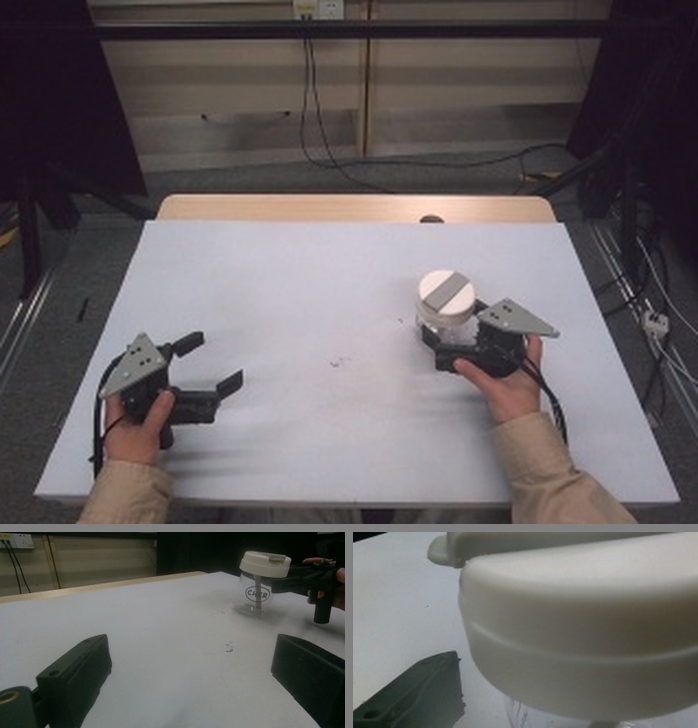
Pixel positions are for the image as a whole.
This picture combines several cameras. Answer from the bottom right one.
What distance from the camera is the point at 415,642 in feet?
0.83

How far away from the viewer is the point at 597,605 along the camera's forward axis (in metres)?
0.04

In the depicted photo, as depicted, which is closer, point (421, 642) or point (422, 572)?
point (421, 642)

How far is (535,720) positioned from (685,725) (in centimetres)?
8.5

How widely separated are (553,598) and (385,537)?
0.56m

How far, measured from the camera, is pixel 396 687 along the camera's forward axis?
73 millimetres

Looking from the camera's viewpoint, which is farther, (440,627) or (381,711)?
(440,627)

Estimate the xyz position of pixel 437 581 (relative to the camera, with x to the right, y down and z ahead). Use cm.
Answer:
(-10.0, -5.6, 35.5)

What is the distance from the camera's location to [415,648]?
247 mm

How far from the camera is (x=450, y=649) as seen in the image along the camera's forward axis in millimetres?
240

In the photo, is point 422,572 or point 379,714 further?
point 422,572

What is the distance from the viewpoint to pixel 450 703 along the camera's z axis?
0.271 ft

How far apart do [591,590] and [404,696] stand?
0.159 feet

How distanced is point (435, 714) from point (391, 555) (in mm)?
426

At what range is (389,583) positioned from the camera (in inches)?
14.26

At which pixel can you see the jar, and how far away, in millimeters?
[604, 625], 44 millimeters

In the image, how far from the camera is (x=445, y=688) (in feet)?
0.26

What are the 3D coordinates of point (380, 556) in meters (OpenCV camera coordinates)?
(-0.202, -0.103, 0.448)
